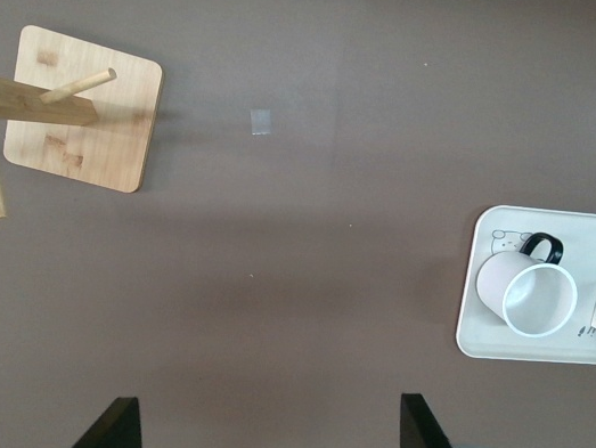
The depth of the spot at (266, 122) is 0.55m.
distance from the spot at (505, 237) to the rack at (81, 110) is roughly 0.55m
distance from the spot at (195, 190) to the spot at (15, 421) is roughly 0.41m
